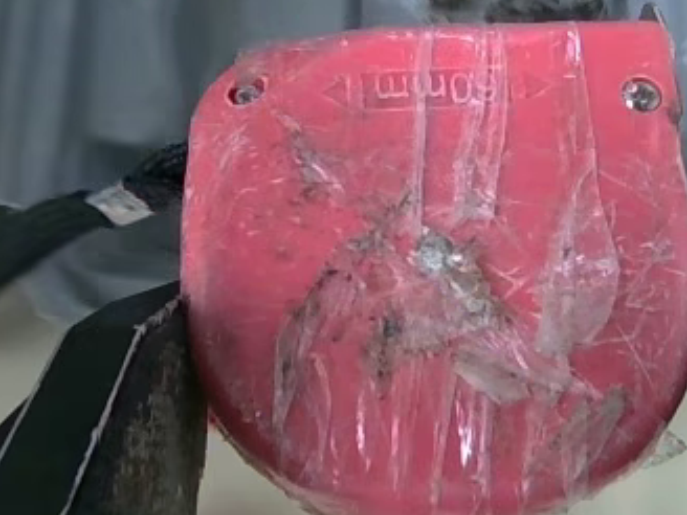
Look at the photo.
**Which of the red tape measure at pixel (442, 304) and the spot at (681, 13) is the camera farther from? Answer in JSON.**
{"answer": "spot at (681, 13)"}

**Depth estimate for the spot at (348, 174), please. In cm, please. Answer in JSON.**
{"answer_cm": 9.3}

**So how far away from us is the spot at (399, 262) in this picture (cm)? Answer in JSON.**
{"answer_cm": 8.9}

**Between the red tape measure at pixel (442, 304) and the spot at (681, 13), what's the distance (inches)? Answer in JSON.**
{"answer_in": 3.6}

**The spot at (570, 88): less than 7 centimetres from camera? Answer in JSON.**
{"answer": false}

